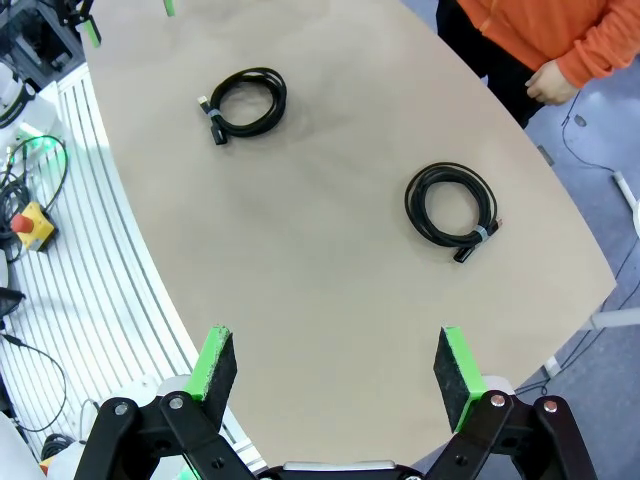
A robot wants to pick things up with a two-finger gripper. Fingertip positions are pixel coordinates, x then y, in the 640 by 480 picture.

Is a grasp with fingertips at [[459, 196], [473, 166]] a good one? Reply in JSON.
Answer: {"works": true}

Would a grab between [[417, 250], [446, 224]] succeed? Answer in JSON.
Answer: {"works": true}

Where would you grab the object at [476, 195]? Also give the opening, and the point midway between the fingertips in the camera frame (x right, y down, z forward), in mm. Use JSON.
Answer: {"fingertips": [[468, 214], [483, 256]], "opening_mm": 62, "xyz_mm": [214, -18, 472]}

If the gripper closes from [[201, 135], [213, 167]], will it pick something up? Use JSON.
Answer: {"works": false, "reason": "misses"}

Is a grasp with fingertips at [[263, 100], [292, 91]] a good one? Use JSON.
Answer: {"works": true}

